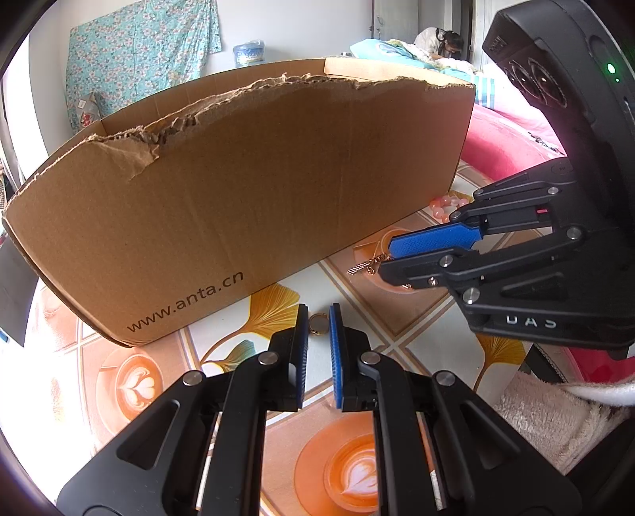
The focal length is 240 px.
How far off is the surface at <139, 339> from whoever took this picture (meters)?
0.108 meters from the camera.

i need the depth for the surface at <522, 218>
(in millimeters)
Looks like 98 millimeters.

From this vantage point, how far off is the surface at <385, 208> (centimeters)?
It's 16.4 centimeters away.

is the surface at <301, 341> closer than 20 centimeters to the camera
Yes.

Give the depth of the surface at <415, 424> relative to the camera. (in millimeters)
Close to 47 millimeters.

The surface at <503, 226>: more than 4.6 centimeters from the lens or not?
Yes.

